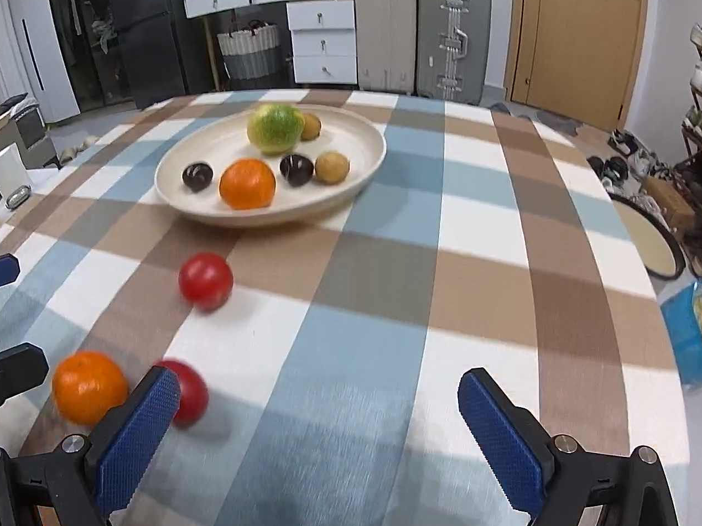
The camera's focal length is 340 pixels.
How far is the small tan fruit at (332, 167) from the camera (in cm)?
26.0
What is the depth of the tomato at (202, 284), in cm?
18.9
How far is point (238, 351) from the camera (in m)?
0.17
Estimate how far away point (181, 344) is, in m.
0.18
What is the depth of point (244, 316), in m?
0.19
